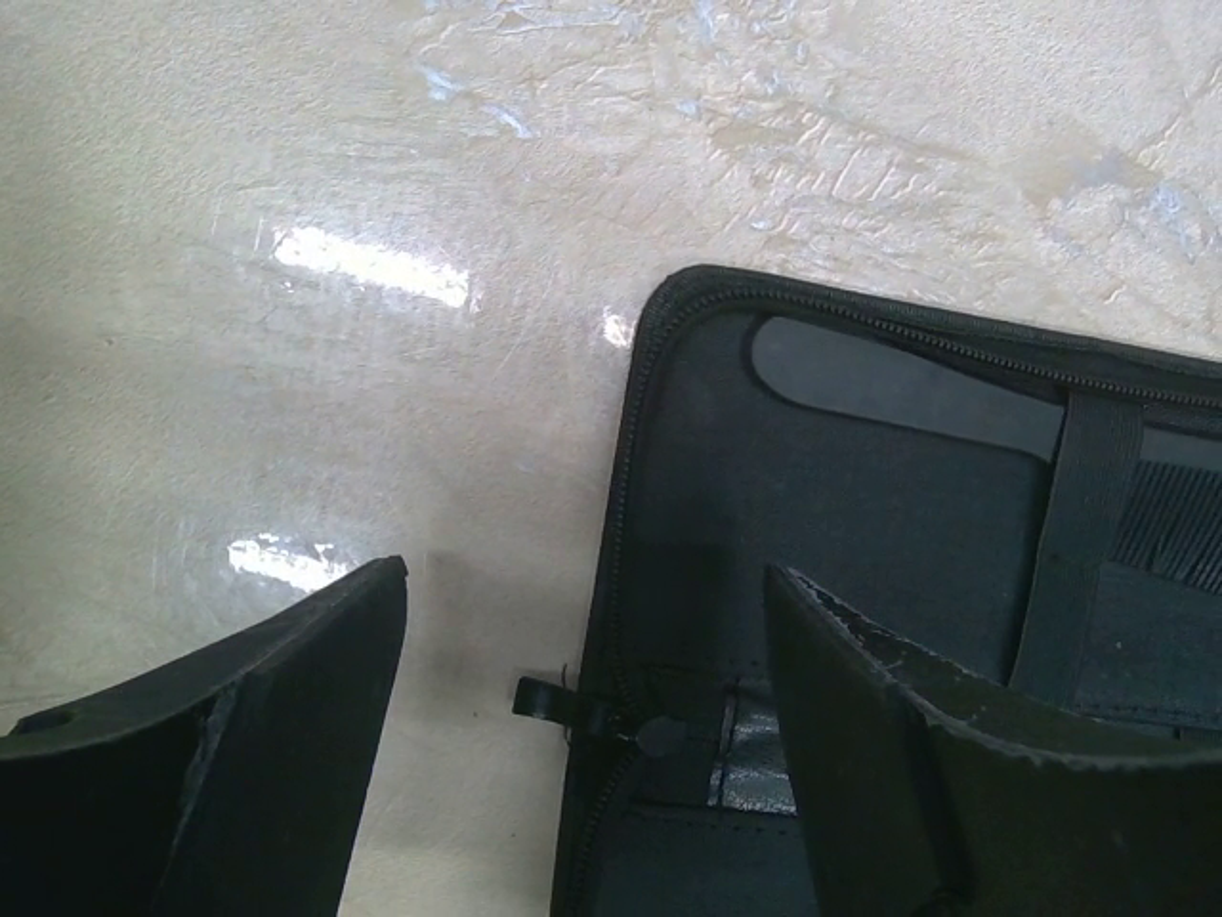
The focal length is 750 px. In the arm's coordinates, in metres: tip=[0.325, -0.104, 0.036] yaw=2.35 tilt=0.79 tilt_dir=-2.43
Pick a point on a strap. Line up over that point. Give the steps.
Strap: at (1100, 434)
Where the gripper would land: (579, 566)
Offset right in the image ≈ 0.116 m
Offset up in the image ≈ 0.032 m
Image right, in the arm's axes = (cos(yaw), sin(yaw)) = (cos(2.35), sin(2.35)) = (-0.703, 0.711)
Image up, in the arm's axes = (-sin(yaw), cos(yaw)) = (-0.711, -0.703)
Move = offset right × image right + offset up × image up = 0.116 × (-0.703, 0.711) + 0.032 × (-0.711, -0.703) = (-0.104, 0.060) m
Target = tip + move = (0.325, -0.104) + (-0.104, 0.060) = (0.221, -0.044) m
Distance to move = √((-0.104)² + 0.060²) = 0.120 m
Lined up before the move (within 0.02 m)? 0.120 ≥ 0.02, so no
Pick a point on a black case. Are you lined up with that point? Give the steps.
Black case: at (1003, 488)
Where the gripper would land: (579, 566)
Offset right in the image ≈ 0.094 m
Offset up in the image ≈ 0.020 m
Image right, in the arm's axes = (cos(yaw), sin(yaw)) = (cos(2.35), sin(2.35)) = (-0.703, 0.711)
Image up, in the arm's axes = (-sin(yaw), cos(yaw)) = (-0.711, -0.703)
Move = offset right × image right + offset up × image up = 0.094 × (-0.703, 0.711) + 0.020 × (-0.711, -0.703) = (-0.080, 0.053) m
Target = tip + move = (0.325, -0.104) + (-0.080, 0.053) = (0.245, -0.051) m
Distance to move = √((-0.080)² + 0.053²) = 0.096 m
Lined up (within 0.02 m)? 0.096 ≥ 0.02, so no
